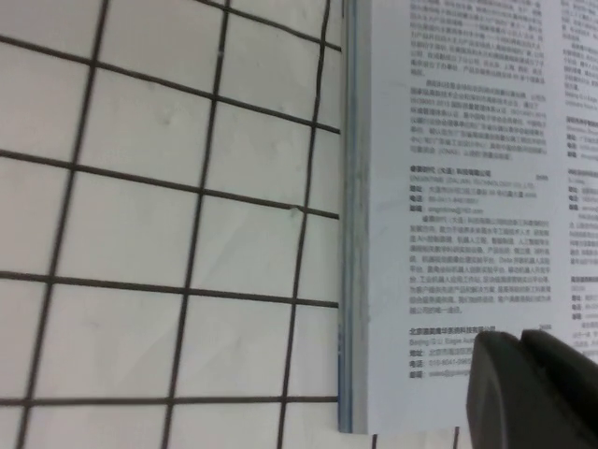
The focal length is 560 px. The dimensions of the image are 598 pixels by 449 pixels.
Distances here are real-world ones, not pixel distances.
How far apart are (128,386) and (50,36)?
0.436 feet

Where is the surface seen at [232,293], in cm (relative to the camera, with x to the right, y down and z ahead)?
(-2.6, 2.5, 23.4)

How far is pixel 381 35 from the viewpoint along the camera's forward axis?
0.275 meters

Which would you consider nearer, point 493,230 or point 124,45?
point 124,45

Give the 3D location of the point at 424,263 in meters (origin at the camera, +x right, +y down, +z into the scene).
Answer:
(0.060, 0.015, 0.264)

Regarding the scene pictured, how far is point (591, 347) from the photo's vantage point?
0.294m

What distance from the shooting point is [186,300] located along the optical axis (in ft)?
0.734

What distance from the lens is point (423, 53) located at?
0.912ft

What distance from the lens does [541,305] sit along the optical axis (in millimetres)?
285

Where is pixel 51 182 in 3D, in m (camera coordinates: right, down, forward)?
(-0.087, -0.018, 0.204)

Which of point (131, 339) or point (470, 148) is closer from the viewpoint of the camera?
point (131, 339)

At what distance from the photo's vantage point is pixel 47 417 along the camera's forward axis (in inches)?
7.62

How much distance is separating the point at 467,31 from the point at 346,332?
6.46 inches

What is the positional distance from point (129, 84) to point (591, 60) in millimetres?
255

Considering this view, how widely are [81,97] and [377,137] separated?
129 millimetres

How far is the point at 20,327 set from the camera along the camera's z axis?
19.2cm

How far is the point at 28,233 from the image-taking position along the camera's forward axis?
0.198 metres

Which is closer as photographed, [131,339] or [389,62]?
[131,339]

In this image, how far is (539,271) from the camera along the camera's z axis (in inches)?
11.29

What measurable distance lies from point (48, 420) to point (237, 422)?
2.84 inches

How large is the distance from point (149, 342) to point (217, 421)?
0.043 metres
